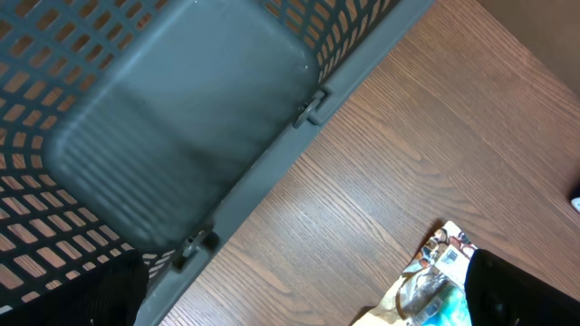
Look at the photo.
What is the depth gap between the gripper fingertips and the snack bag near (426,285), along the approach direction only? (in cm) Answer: 24.3 centimetres
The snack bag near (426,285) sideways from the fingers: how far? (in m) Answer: right by 0.202 metres
